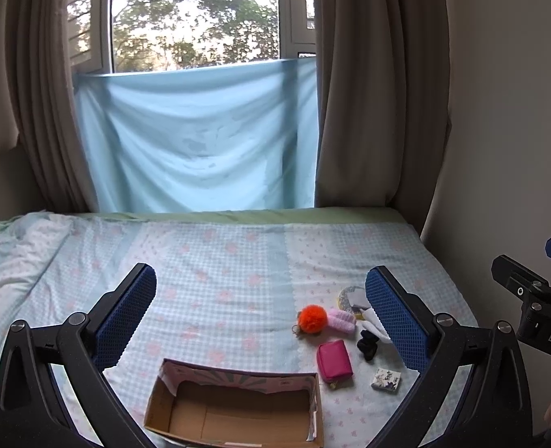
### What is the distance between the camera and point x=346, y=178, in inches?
Approx. 41.5 inches

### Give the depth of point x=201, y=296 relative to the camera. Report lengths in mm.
Approx. 750 millimetres

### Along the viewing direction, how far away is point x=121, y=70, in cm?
Approx. 98.9 centimetres

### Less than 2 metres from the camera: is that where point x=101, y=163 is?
Yes

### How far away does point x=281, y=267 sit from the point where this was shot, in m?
Approx. 0.853 metres

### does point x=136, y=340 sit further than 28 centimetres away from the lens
Yes

